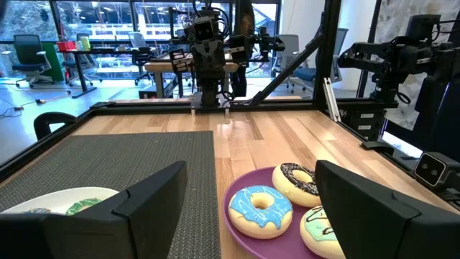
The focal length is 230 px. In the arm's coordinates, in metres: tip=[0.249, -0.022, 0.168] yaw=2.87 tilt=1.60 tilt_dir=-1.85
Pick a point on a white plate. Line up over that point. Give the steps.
White plate: at (58, 201)
Going straight down, the gripper lands: below the image
Gap right in the image ≈ -0.255 m
Gap up in the image ≈ 0.180 m
Image right, in the arm's axes = (cos(yaw), sin(yaw)) = (cos(2.87), sin(2.87)) = (-0.963, 0.268)
Image up, in the arm's axes = (-sin(yaw), cos(yaw)) = (-0.268, -0.963)
Move = gap right × image right + gap up × image up = -0.255 × (-0.963, 0.268) + 0.180 × (-0.268, -0.963) = (0.197, -0.242) m
Target = tip + move = (0.249, -0.022) + (0.197, -0.242) = (0.446, -0.264) m
Length of the move = √(0.197² + (-0.242)²) = 0.312 m
Lined up to begin with (within 0.02 m)? 0.312 ≥ 0.02, so no
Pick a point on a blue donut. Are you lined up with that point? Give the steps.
Blue donut: at (272, 214)
Going straight down, the gripper lands: below the image
Gap right in the image ≈ 0.039 m
Gap up in the image ≈ 0.137 m
Image right, in the arm's axes = (cos(yaw), sin(yaw)) = (cos(2.87), sin(2.87)) = (-0.963, 0.268)
Image up, in the arm's axes = (-sin(yaw), cos(yaw)) = (-0.268, -0.963)
Move = gap right × image right + gap up × image up = 0.039 × (-0.963, 0.268) + 0.137 × (-0.268, -0.963) = (-0.074, -0.121) m
Target = tip + move = (0.249, -0.022) + (-0.074, -0.121) = (0.175, -0.143) m
Length of the move = √((-0.074)² + (-0.121)²) = 0.142 m
Lined up (within 0.02 m)? 0.142 ≥ 0.02, so no
